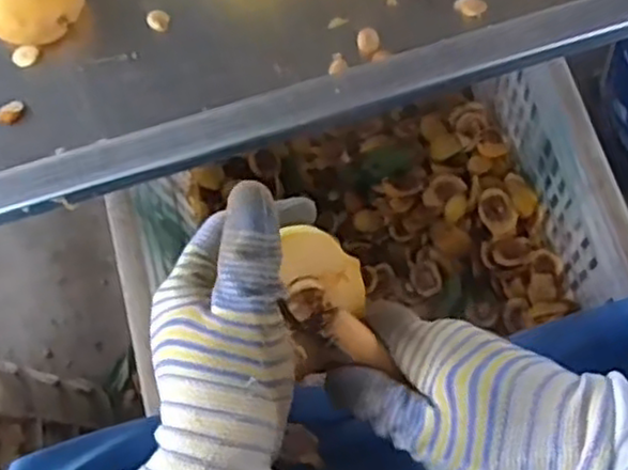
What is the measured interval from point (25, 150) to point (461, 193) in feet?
1.22

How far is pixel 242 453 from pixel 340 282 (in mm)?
96

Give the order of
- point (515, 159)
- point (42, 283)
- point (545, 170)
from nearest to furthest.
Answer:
1. point (545, 170)
2. point (515, 159)
3. point (42, 283)

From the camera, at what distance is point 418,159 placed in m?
0.72

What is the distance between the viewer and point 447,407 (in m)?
0.31

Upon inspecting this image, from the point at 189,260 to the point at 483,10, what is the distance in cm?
23.1

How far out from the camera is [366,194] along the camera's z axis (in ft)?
2.43

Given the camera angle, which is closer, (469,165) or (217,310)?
(217,310)

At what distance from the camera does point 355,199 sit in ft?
2.44

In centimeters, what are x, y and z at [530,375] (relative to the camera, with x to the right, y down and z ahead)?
(10.0, 6.4, 32.4)

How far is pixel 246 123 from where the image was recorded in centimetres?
37.6

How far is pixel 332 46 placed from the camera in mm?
437

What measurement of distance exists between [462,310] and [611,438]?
0.38 m

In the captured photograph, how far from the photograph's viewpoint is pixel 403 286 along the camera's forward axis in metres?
0.70

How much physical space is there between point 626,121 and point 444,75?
1.060 ft

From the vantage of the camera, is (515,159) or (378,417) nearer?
(378,417)

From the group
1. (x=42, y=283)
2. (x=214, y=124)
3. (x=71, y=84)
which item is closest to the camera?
(x=214, y=124)

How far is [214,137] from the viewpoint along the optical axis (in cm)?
37.2

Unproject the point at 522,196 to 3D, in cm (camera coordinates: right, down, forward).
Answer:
(19.2, -3.6, 65.1)

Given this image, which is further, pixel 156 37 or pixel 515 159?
pixel 515 159

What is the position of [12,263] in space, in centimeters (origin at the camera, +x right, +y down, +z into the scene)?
(-32.3, 3.2, 84.3)

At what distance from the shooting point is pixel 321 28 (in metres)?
0.44

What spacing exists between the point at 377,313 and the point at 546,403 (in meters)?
0.09
